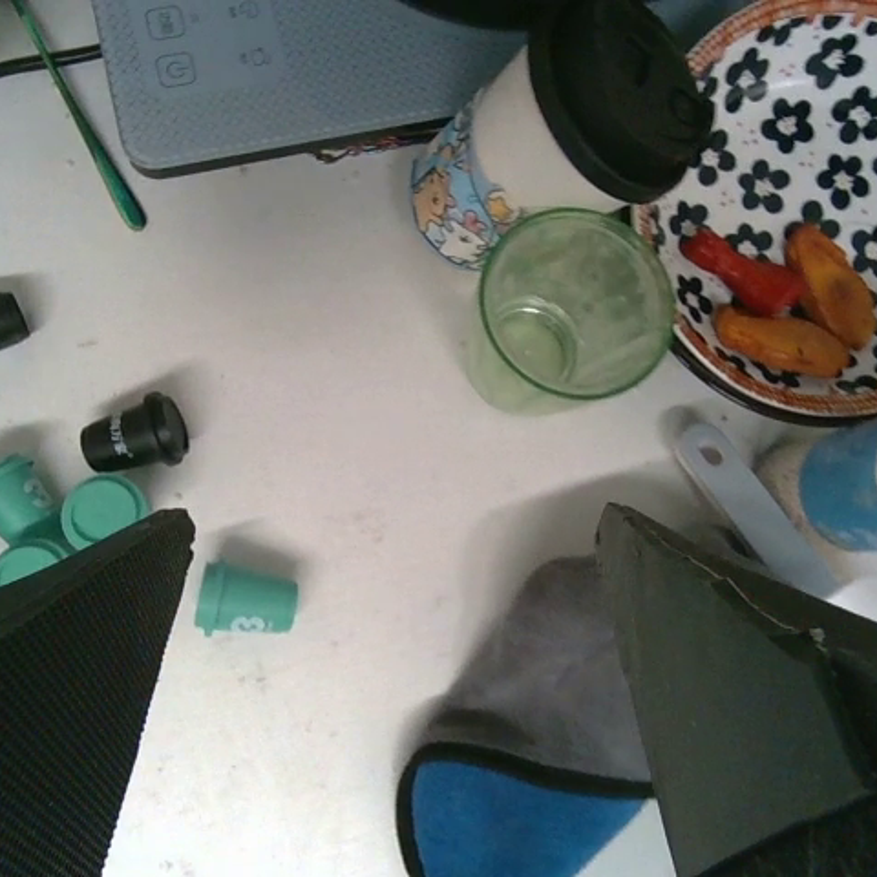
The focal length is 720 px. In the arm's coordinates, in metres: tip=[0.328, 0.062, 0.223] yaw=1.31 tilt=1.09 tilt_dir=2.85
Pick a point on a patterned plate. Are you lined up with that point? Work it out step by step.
Patterned plate: at (841, 99)
Spot straight below the gripper: (358, 570)
Offset right in the picture ≈ 0.245 m
Offset up in the picture ≈ 0.237 m
Picture right, in the arm's axes = (cos(yaw), sin(yaw)) = (cos(1.31), sin(1.31)) = (0.258, 0.966)
Picture up, in the arm's axes = (-sin(yaw), cos(yaw)) = (-0.966, 0.258)
Move = offset right × picture right + offset up × picture up = 0.245 × (0.258, 0.966) + 0.237 × (-0.966, 0.258) = (-0.166, 0.298) m
New position = tip + move = (0.328, 0.062) + (-0.166, 0.298) = (0.162, 0.360) m
Length of the move = √((-0.166)² + 0.298²) = 0.341 m
Lined up (within 0.02 m)? 0.341 ≥ 0.02, so no
